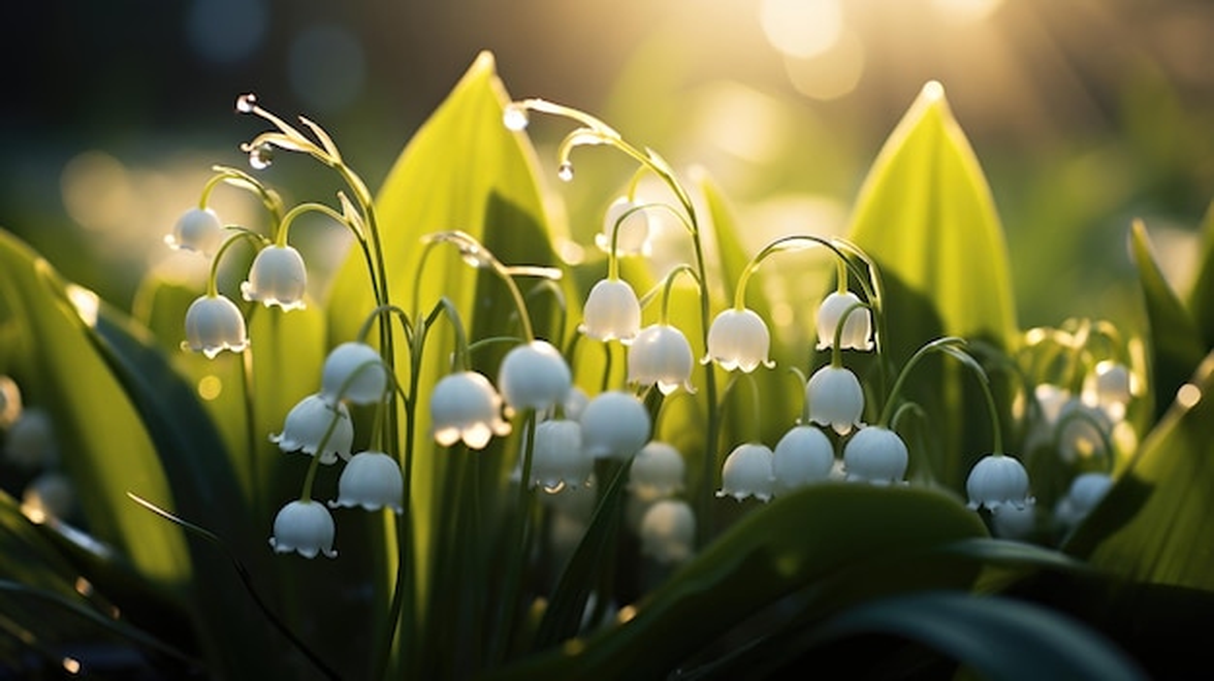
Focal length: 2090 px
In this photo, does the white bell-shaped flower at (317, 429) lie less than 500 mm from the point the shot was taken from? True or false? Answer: True.
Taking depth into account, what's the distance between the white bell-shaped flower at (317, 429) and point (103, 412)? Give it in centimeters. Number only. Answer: 6.3
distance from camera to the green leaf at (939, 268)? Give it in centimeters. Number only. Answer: 25.9
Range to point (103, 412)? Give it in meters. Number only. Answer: 0.270
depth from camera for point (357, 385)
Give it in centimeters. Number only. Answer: 20.6
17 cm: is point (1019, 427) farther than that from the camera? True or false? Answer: True.
